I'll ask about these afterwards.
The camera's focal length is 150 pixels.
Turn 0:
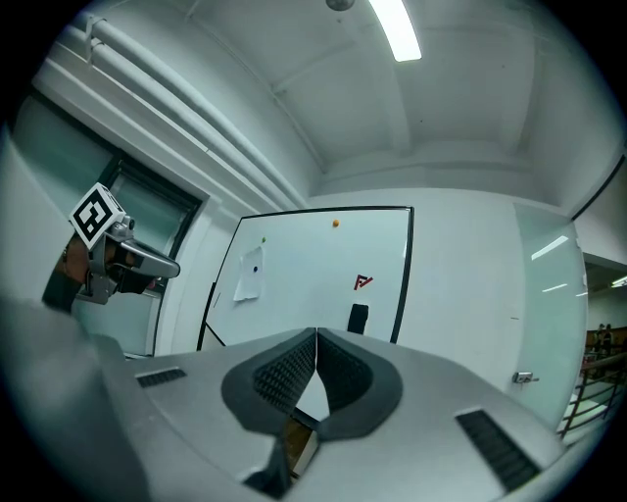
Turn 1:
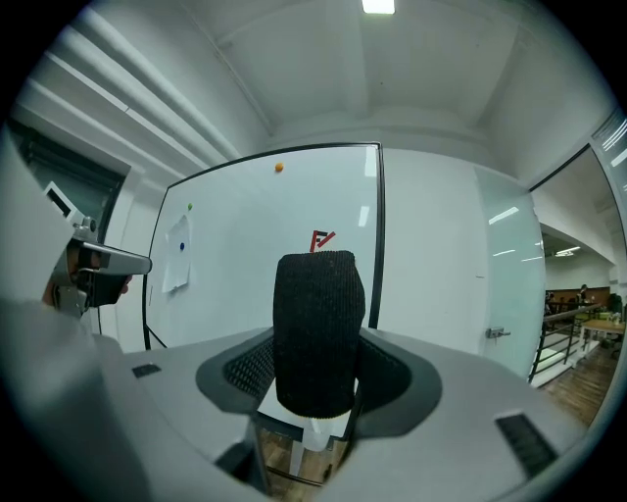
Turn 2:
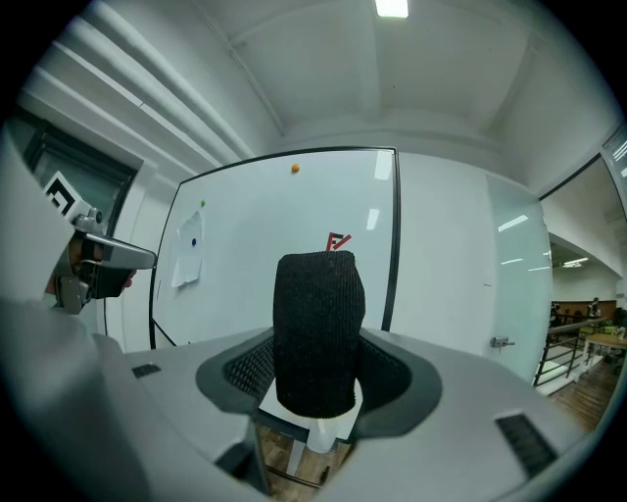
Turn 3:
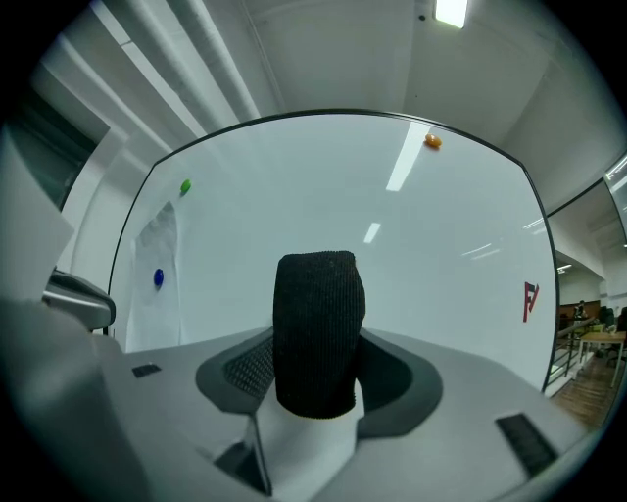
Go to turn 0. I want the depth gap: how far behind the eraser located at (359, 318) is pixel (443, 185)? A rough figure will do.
3 feet
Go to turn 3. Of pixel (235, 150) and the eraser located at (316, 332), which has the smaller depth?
the eraser located at (316, 332)
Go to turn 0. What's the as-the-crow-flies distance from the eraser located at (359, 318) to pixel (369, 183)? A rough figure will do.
6 feet
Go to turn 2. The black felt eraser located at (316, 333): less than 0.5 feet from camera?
yes
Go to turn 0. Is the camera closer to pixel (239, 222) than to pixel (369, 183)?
yes
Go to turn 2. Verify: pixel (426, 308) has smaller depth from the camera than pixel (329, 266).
no
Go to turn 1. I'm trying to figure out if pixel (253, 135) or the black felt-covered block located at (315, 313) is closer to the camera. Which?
the black felt-covered block located at (315, 313)
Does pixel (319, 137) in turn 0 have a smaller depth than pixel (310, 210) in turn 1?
no
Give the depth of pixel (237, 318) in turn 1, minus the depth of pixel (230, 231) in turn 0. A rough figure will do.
-3 feet
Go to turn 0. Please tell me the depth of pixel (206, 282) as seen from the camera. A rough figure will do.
4 feet
